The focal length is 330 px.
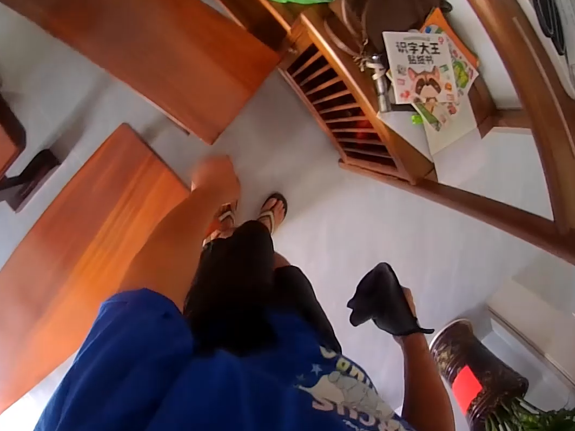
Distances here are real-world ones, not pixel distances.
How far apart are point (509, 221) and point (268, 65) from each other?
2.188ft

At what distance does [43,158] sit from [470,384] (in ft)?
7.28

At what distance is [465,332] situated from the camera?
5.235 feet

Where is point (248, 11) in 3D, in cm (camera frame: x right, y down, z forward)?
(-10.0, -71.5, 100.8)

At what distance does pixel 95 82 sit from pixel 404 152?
3.746 ft

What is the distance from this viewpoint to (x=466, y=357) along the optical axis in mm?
1458

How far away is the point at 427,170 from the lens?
0.76 metres

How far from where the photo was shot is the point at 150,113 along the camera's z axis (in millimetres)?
1212

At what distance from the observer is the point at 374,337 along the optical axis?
5.226ft

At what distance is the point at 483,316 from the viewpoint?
1.74 meters

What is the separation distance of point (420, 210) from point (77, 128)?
1.52 metres

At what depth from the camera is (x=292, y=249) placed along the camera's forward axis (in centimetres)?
140.4

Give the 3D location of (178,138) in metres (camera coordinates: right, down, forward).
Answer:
(-0.430, -0.311, 1.257)

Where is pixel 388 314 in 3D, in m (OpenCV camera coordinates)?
(0.193, 0.179, 0.582)

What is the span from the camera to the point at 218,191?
56.0 centimetres

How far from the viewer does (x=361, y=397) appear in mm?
346
